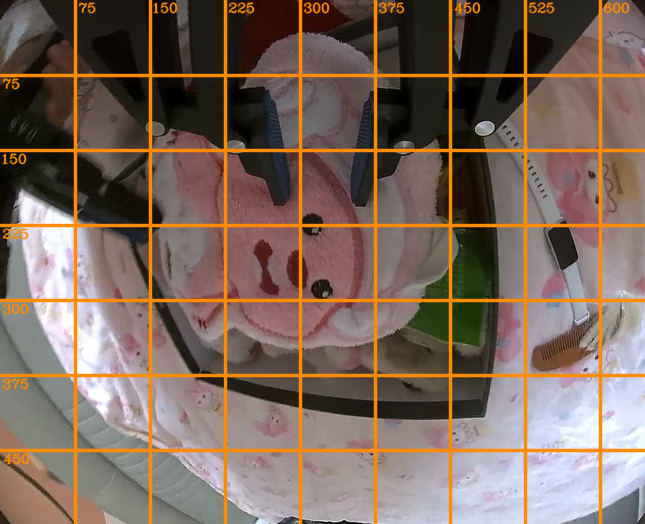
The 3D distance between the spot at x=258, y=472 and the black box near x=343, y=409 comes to 0.521 m.
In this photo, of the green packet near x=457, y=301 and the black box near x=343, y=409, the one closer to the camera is the green packet.
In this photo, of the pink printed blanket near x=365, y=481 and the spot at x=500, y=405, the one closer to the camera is the spot at x=500, y=405.
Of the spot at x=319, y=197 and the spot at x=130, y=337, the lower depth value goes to the spot at x=319, y=197.
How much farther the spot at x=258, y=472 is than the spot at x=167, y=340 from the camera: 0.152 m.
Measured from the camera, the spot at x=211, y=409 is 0.384 m away.
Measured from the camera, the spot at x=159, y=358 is 0.355 m away.
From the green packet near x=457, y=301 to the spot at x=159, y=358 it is 0.426 m.
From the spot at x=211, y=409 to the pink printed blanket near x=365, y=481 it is 0.391 m.
